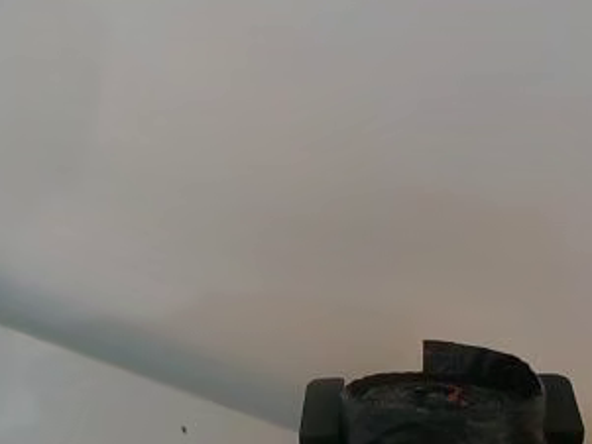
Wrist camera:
[INFO] the spot at pixel (142, 281)–the spot at pixel (524, 118) distance (cm): 13.6
[INFO] the spot at pixel (524, 118) depth value (cm): 15.6
[INFO] the spot at pixel (142, 281) depth estimate (cm): 24.8
[INFO] viewer distance to the spot at pixel (225, 226) (cm): 21.4
[INFO] nearest to cam (the spot at pixel (83, 293)|the spot at pixel (526, 382)): spot at pixel (526, 382)
[INFO] farther object (the spot at pixel (520, 67) | the spot at pixel (516, 207)): spot at pixel (516, 207)
